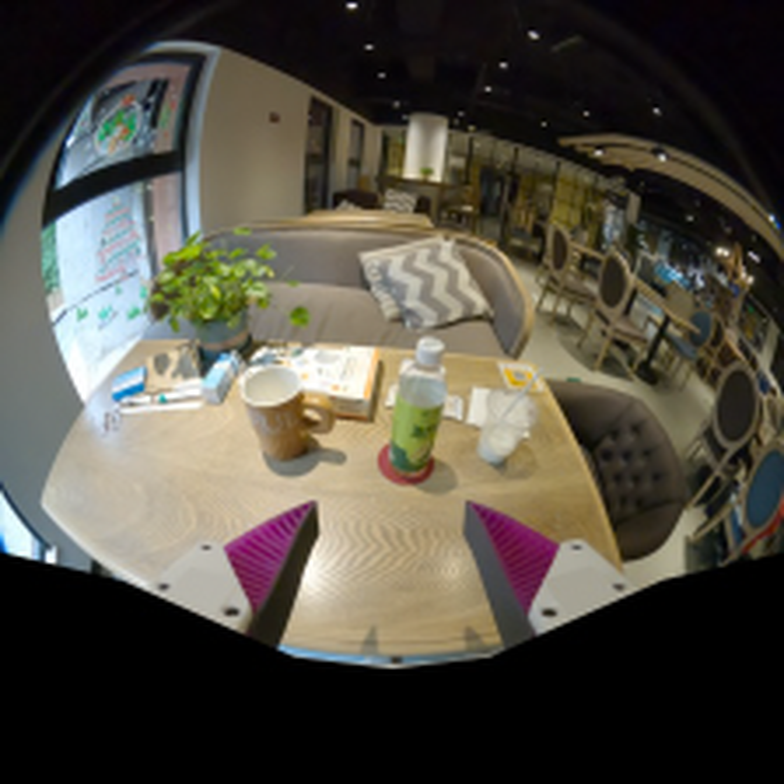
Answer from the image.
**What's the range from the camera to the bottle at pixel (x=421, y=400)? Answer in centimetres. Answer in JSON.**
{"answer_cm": 35.8}

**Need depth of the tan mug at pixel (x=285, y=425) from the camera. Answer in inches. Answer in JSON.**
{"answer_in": 15.8}

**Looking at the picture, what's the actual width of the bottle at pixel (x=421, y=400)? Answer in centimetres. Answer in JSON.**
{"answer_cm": 5.5}

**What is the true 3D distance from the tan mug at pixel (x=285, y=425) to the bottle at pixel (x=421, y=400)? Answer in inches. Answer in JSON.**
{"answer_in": 7.5}

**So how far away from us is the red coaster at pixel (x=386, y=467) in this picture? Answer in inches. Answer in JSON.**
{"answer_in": 18.5}

